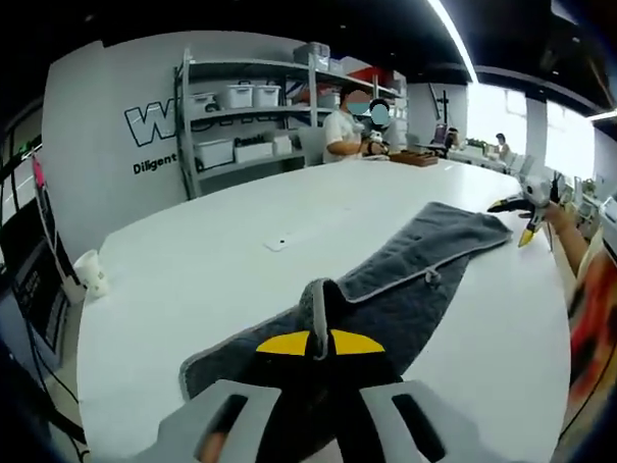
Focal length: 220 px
<question>In this picture, how far from the camera is the spot at x=298, y=49? (in centimetres) Reply in plain English.</question>
<answer>The z-distance from the camera to the spot at x=298, y=49 is 222 cm.</answer>
<question>How far from the camera would you say the spot at x=476, y=211 is? (in centimetres) Reply in plain English.</question>
<answer>The distance between the lens and the spot at x=476, y=211 is 53 cm.</answer>
<question>checking depth order, the spot at x=301, y=85 or the spot at x=251, y=284 nearer the camera? Reply in plain English.</question>
<answer>When the spot at x=301, y=85 and the spot at x=251, y=284 are compared by distance to the camera, the closer is the spot at x=251, y=284.</answer>
<question>what's the real distance the spot at x=258, y=108 to the spot at x=301, y=85
(in centimetres) Reply in plain English.</question>
<answer>Taking depth into account, the spot at x=258, y=108 and the spot at x=301, y=85 are 140 cm apart.</answer>
<question>How far does the camera sit from the spot at x=218, y=315? (in centimetres) Reply in plain English.</question>
<answer>The spot at x=218, y=315 is at a depth of 27 cm.</answer>
